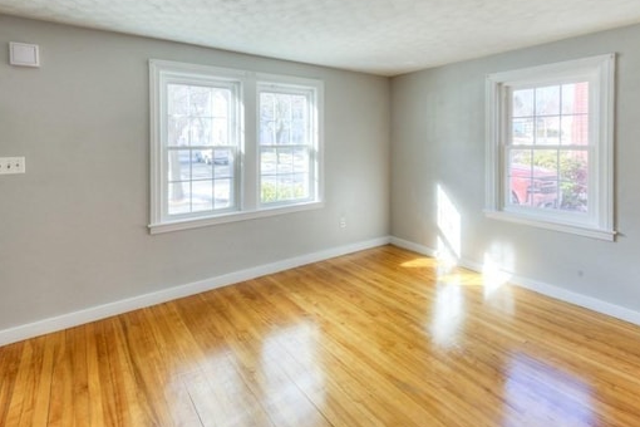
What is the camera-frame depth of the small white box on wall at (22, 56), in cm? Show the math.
Opposite edges: (8, 54), (39, 54)
True size across the view ~ 22.5 cm
Apparent size = 39 - 8 = 31 px
Focal length ~ 350 px
Depth = focal length * true size / apparent size = 350 * 22.5 / 31 = 254.0 cm
